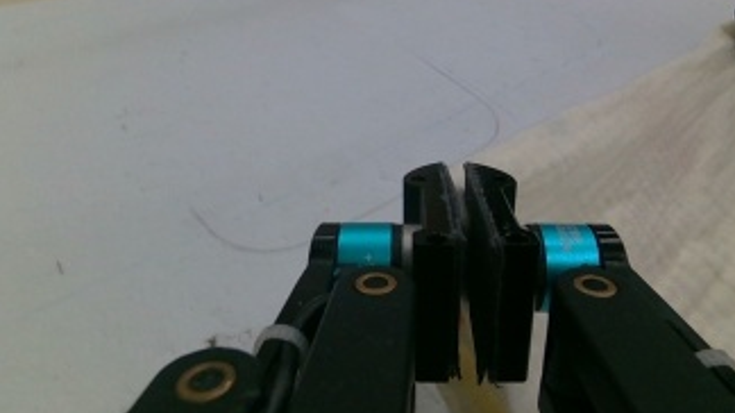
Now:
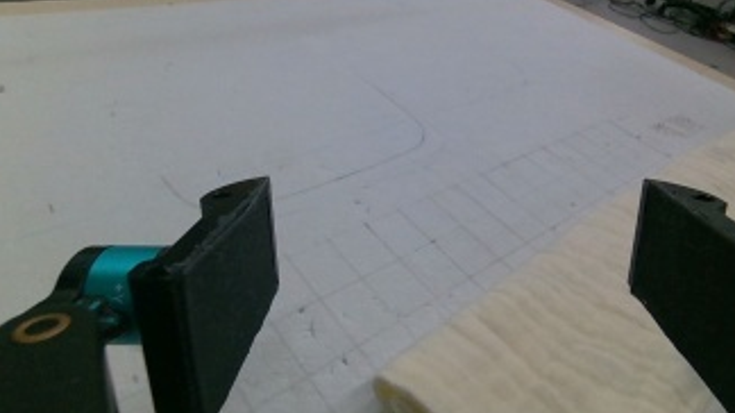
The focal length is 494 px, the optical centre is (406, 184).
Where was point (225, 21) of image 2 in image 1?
out of view
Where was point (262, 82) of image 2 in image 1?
[295, 69]
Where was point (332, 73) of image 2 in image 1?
[375, 50]
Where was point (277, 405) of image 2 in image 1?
out of view
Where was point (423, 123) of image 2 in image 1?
[492, 107]
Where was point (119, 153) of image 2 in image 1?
[136, 180]
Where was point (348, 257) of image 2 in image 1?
hidden
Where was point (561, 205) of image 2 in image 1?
[677, 204]
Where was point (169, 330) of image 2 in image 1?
on the gripper
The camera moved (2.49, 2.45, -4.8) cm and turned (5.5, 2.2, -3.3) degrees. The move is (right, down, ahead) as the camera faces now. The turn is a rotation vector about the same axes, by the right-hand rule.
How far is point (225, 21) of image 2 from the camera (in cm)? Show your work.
In image 1: out of view, so can't triangulate
Estimated depth ~ 36.0 cm
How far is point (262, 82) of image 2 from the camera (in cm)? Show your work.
In image 1: (295, 69)
Lens distortion: small
Without the rotation = (295, 69) rotated by (-5.5, -2.2, 3.3) degrees = (283, 111)
Parallax in y = 111 - 82 = 29 px
Pixels from centre = 111 - 184 = -73 px
Depth = (focal length * move down - pixels from centre * move ahead) / parallax = (494 * 2.45 - (-73) * (-4.8)) / 29 = (1210.3 - 350.4) / 29 = 859.9 / 29 = 29.7 cm
